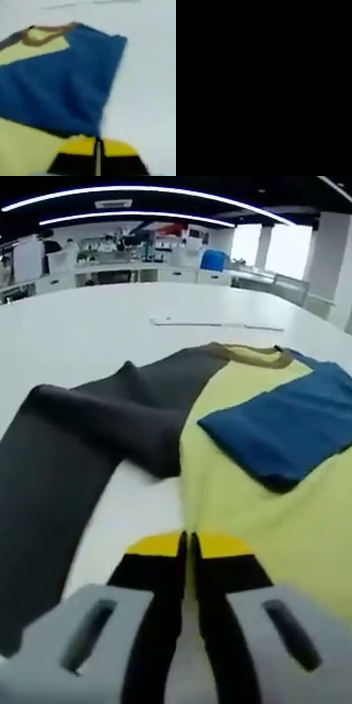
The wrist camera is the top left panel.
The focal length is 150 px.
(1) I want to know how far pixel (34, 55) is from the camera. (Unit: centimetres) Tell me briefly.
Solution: 24.3 cm or so.
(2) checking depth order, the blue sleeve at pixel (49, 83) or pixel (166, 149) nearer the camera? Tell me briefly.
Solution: Going with pixel (166, 149).
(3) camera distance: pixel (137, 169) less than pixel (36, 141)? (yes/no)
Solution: yes
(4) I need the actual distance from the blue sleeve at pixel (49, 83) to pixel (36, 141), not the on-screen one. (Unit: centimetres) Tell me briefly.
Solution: Roughly 7.6 cm.
